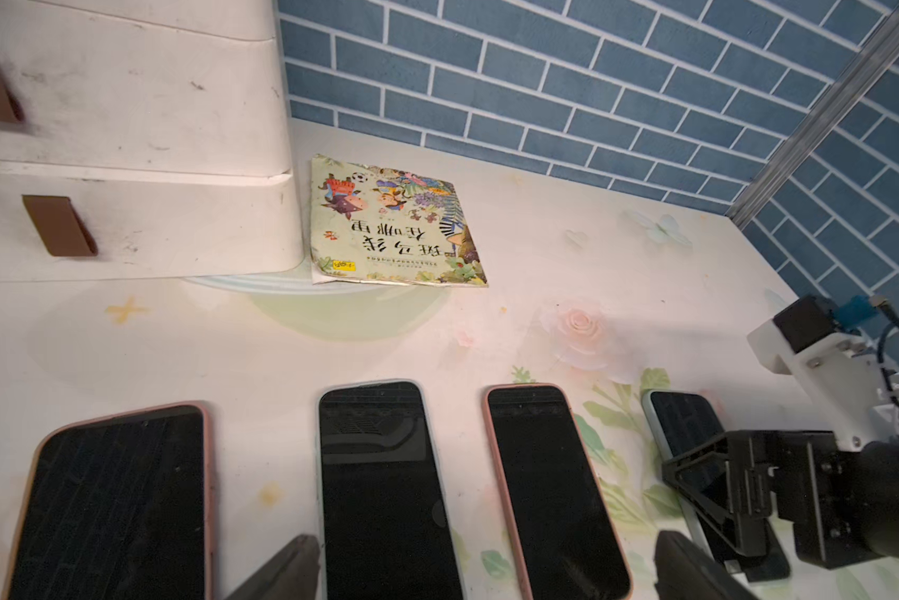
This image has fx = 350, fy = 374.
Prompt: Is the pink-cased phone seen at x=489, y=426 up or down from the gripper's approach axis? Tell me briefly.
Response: It's down in the gripper's frame.

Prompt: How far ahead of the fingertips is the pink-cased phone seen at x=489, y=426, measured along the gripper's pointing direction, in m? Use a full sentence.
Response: The approach depth from the fingertips to the pink-cased phone seen at x=489, y=426 is about 0.15 m.

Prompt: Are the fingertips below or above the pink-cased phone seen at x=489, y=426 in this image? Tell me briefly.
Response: In the image, the fingertips are below the pink-cased phone seen at x=489, y=426.

